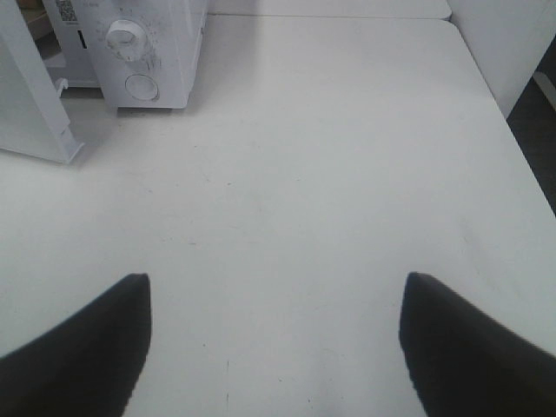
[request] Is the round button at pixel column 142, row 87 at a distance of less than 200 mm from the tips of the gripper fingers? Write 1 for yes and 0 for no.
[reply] 0
